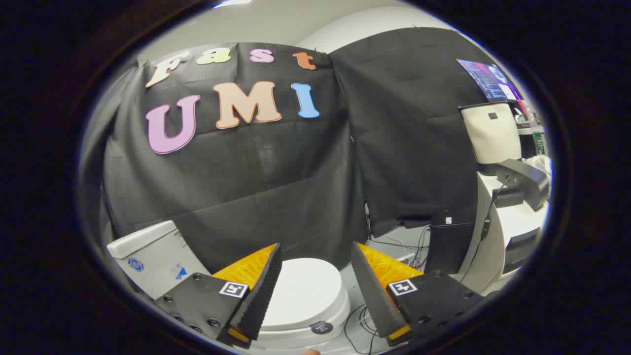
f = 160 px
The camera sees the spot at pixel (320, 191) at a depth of 96.8 centimetres.
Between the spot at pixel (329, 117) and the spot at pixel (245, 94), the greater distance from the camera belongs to the spot at pixel (329, 117).
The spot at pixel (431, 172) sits 88.1 centimetres from the camera.
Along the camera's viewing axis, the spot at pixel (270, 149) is 79.1 centimetres out.
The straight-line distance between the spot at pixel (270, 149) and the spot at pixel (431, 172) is 100.4 centimetres.
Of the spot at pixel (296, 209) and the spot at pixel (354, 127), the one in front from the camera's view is the spot at pixel (296, 209).
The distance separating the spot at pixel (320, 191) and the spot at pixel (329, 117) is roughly 61.3 centimetres.
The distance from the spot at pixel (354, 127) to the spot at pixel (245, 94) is 83.5 centimetres.
